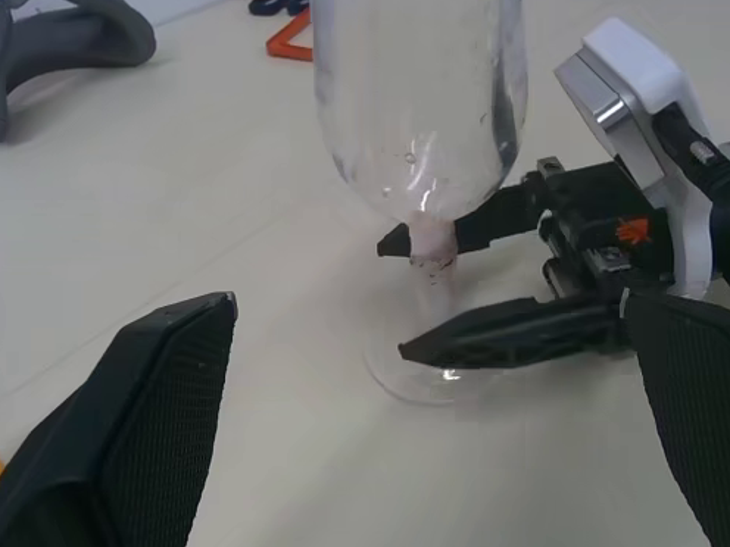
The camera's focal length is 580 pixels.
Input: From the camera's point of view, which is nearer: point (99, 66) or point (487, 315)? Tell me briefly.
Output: Looking at point (99, 66) and point (487, 315), the camera sits closer to point (487, 315).
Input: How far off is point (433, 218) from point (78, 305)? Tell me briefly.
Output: Straight-line distance, point (78, 305) to point (433, 218): 21.7 cm.
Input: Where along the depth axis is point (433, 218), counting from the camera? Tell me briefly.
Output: Point (433, 218) has a depth from the camera of 19.6 cm.
